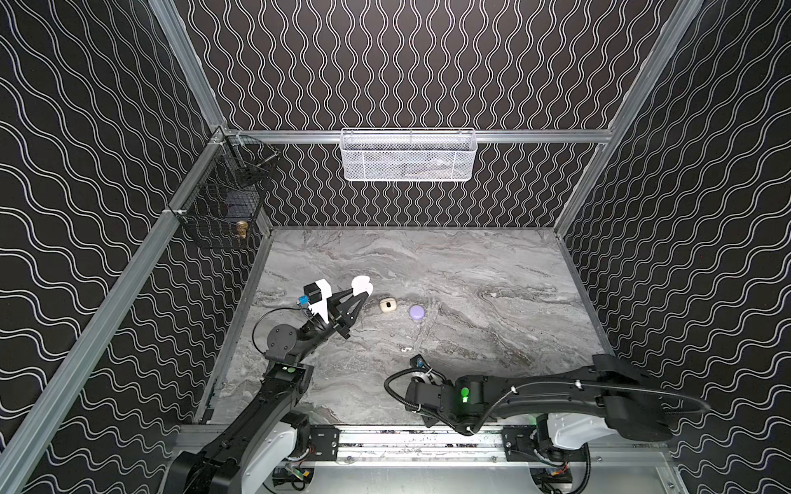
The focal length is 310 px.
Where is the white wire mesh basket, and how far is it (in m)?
(368, 155), 1.039 m
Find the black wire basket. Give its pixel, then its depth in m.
(218, 206), 0.952 m
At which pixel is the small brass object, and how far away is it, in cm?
(242, 225), 83.1 cm
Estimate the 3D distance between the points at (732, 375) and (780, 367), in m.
0.083
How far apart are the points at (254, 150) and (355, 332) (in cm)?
67.7
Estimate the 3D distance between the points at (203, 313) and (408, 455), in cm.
67.2
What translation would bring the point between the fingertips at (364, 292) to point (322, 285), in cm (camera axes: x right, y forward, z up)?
-7.5, -8.8, 2.2
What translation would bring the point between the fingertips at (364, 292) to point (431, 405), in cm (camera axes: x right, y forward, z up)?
14.0, -12.5, -20.1
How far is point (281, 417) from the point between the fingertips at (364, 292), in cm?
29.2
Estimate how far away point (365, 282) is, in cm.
69.9
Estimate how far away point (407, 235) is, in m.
1.211
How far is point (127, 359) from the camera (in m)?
0.627
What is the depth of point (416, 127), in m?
0.955
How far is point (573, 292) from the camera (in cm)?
103.7
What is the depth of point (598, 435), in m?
0.536
